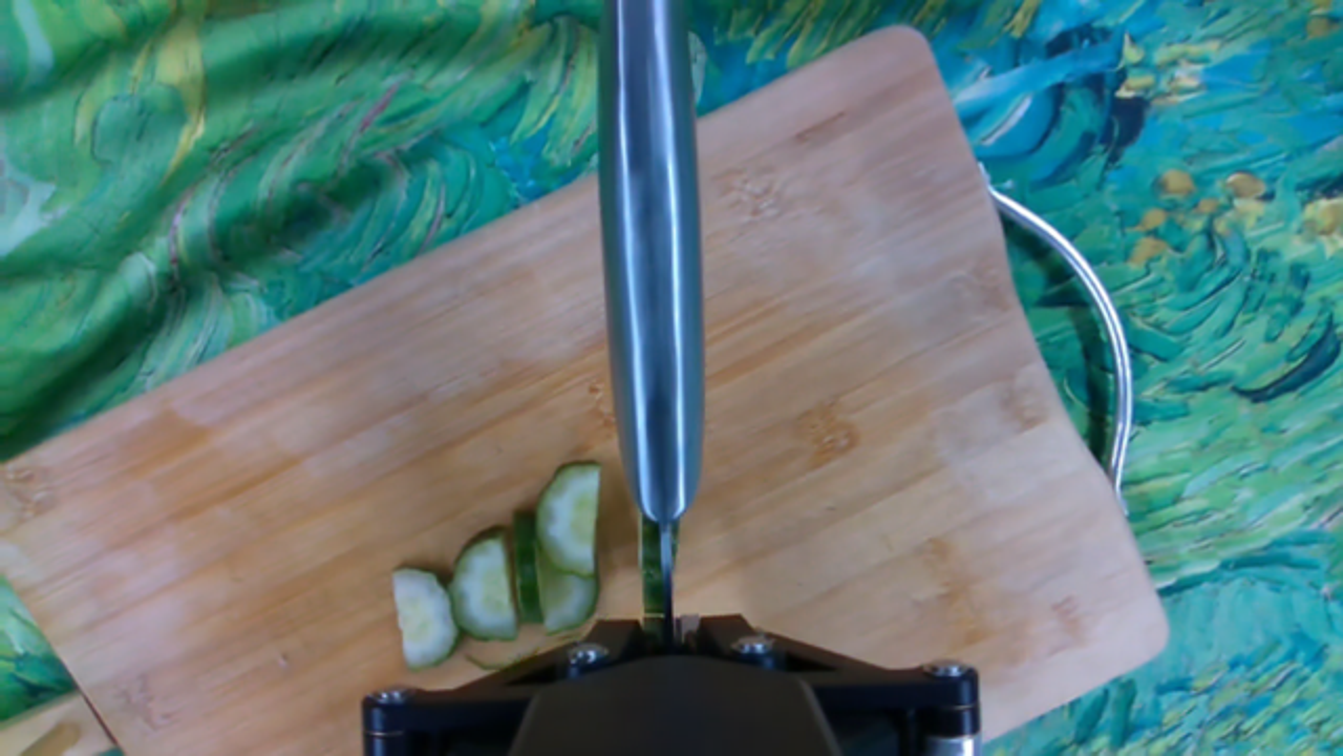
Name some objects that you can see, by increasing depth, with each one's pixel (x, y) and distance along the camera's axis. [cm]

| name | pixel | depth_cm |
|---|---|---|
| green cucumber slice | [567, 511] | 30.3 |
| green cucumber slice | [523, 528] | 30.7 |
| green cucumber slice | [481, 586] | 30.8 |
| green cucumber slice | [567, 599] | 30.9 |
| green cucumber slice | [424, 610] | 31.1 |
| wooden cutting board | [897, 473] | 31.8 |

